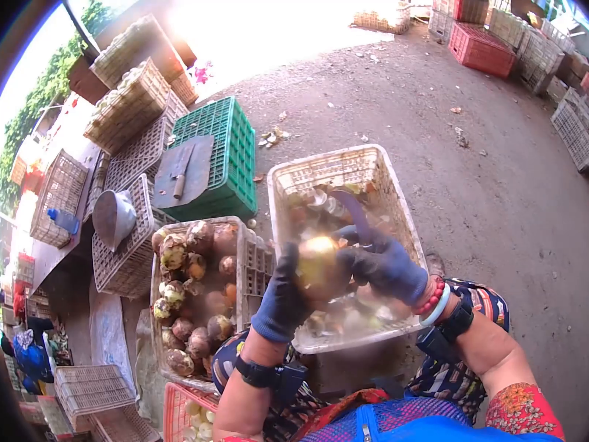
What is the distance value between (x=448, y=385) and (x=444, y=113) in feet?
4.276

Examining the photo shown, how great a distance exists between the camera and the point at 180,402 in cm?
54.3

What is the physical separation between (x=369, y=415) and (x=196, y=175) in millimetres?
825

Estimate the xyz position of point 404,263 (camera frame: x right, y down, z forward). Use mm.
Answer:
(142, 55, 266)

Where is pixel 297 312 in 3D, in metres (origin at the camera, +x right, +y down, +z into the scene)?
(0.002, 0.130, 0.306)

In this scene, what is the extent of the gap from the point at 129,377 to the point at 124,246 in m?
0.852

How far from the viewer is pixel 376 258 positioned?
0.891ft

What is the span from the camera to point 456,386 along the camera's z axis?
23.8 cm

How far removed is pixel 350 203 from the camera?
293 mm

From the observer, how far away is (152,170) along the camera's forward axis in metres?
0.893

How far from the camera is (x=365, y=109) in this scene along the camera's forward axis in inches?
41.52

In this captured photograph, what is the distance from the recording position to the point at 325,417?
1.000 ft

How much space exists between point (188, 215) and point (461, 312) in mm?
1005

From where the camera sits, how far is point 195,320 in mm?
615

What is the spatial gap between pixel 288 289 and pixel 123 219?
742mm

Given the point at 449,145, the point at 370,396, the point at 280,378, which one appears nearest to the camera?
the point at 280,378

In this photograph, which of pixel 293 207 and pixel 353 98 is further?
pixel 353 98

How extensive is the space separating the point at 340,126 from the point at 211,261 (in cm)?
84.8

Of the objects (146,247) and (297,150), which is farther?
(297,150)

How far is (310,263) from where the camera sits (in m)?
0.292

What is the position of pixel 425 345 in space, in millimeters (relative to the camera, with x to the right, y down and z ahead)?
(169, 163, 227)

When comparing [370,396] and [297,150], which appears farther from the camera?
[297,150]

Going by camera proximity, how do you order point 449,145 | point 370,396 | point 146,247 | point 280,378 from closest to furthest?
point 280,378
point 370,396
point 146,247
point 449,145
